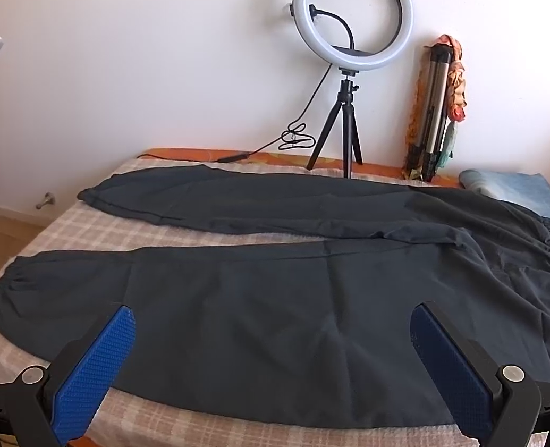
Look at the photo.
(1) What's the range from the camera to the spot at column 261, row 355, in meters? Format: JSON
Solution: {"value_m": 0.293}
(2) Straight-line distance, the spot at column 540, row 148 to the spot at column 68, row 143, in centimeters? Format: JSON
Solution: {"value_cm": 134.6}
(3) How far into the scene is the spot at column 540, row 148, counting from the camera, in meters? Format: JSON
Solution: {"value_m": 0.630}
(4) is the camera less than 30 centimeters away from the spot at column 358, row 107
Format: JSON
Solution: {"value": false}
